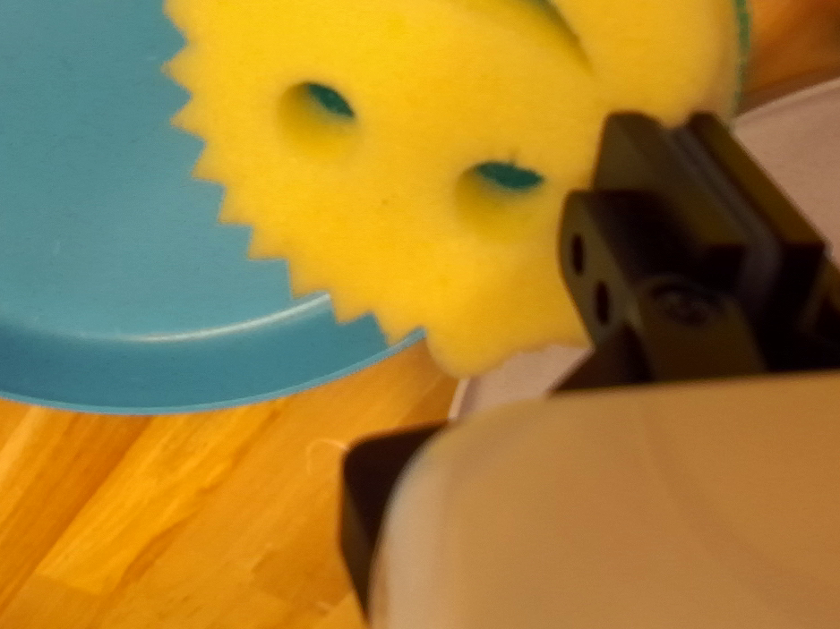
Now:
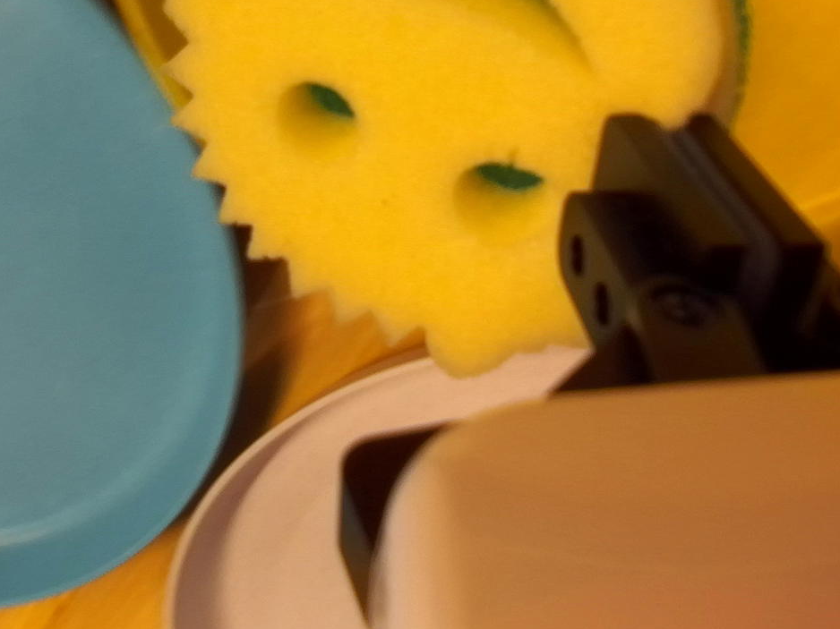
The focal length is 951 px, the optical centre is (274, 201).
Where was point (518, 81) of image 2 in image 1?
moved
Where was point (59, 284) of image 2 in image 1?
hidden
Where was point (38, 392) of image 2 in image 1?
hidden
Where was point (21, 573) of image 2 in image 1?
[272, 366]
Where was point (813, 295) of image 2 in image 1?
on the gripper
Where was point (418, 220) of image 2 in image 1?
moved
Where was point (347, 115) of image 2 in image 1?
moved
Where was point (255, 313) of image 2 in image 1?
hidden
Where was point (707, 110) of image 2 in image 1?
on the gripper
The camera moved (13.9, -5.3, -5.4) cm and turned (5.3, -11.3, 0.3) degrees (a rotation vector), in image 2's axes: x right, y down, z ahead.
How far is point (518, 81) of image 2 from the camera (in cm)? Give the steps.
In image 1: it moved, so can't triangulate
Estimated depth ≈ 15.2 cm
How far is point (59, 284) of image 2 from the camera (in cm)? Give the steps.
In image 1: hidden, so can't triangulate
Estimated depth ≈ 28.7 cm
